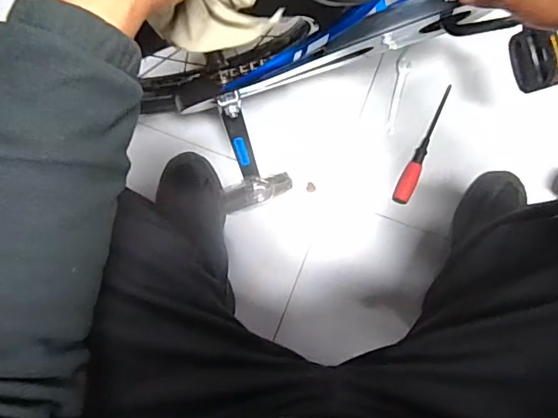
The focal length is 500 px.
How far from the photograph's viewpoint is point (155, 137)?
30.80 inches

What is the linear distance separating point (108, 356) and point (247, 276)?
1.467 ft

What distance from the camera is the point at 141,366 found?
380 millimetres

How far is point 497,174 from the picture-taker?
775 mm

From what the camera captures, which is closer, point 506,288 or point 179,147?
point 506,288

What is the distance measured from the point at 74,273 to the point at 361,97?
607 millimetres

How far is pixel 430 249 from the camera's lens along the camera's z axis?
0.80 m

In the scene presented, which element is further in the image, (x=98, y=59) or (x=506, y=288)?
(x=506, y=288)

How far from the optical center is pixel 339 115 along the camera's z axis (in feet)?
2.59

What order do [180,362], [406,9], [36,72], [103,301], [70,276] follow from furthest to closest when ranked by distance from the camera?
[406,9] > [180,362] > [103,301] > [70,276] > [36,72]

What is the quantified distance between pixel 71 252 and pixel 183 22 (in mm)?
193

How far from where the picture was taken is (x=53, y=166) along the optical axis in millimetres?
253

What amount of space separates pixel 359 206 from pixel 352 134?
0.12m

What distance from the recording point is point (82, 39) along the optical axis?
250 mm

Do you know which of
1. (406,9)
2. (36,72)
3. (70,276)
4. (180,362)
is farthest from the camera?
(406,9)

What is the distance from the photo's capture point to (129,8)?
0.877ft

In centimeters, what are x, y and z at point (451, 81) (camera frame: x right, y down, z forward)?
(27.6, -20.5, 79.0)

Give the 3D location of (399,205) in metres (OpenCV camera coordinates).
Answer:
(0.193, -0.006, 0.790)

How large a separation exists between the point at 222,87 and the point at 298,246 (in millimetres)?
316

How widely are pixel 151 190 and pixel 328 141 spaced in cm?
29.1

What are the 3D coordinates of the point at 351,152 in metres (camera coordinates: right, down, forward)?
(0.117, -0.091, 0.794)

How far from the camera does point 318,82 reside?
0.78 m

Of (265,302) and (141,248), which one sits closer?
(141,248)
